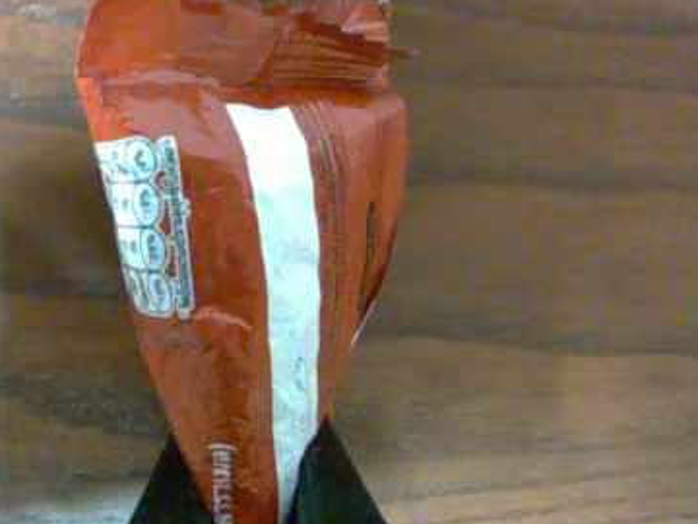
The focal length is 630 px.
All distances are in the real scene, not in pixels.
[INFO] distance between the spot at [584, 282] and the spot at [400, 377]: 3.9 centimeters.
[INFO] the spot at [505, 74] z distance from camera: 11.3 centimeters.
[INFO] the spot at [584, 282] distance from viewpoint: 12.4 centimeters.
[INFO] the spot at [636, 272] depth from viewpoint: 12.8 centimeters.
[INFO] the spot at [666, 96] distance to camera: 12.6 centimeters.
